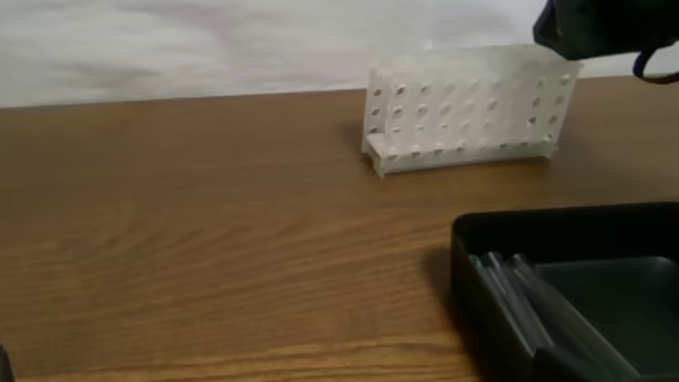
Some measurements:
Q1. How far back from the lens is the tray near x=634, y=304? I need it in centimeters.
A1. Estimated at 37.0 centimeters.

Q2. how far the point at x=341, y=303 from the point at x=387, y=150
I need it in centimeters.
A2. About 17.9 centimeters.

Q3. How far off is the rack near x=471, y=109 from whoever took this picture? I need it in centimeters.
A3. The camera is 48.7 centimeters from the rack near x=471, y=109.

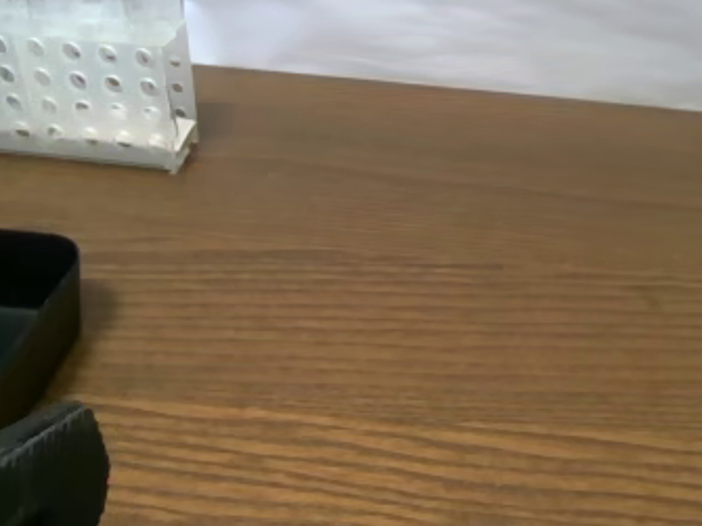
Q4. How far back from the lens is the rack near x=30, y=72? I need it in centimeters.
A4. Estimated at 44.5 centimeters.

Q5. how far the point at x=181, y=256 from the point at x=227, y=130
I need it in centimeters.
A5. About 15.6 centimeters.

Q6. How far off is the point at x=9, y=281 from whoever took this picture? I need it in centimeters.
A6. The camera is 35.3 centimeters from the point at x=9, y=281.

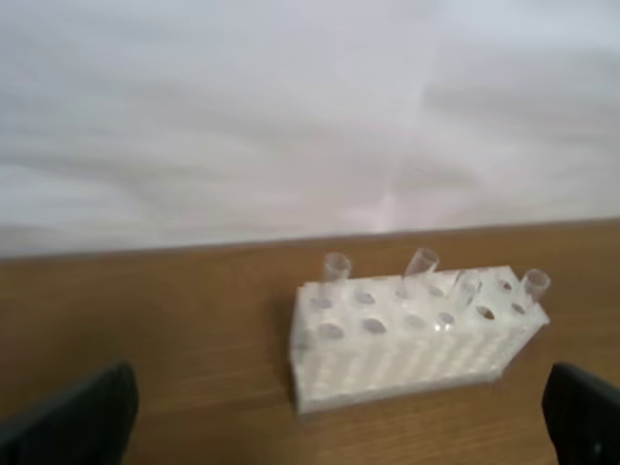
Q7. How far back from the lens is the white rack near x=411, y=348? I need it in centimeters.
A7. Estimated at 29.1 centimeters.

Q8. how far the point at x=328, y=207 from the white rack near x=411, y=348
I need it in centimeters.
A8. About 18.5 centimeters.

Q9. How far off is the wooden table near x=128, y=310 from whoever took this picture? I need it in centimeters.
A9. The camera is 37.8 centimeters from the wooden table near x=128, y=310.

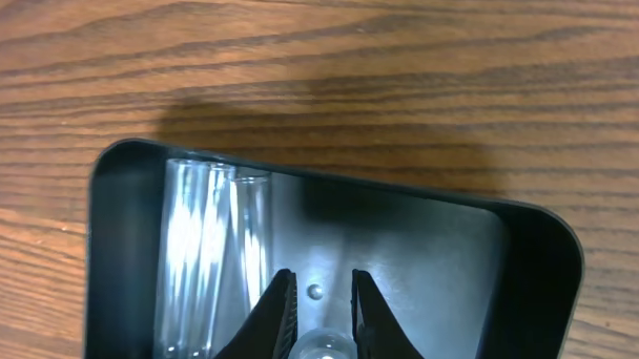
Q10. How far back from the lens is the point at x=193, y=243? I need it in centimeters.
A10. Estimated at 17.7 centimeters.

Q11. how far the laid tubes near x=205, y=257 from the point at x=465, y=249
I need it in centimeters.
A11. About 12.8 centimeters.

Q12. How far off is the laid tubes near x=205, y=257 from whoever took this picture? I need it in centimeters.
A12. The camera is 17.8 centimeters from the laid tubes near x=205, y=257.

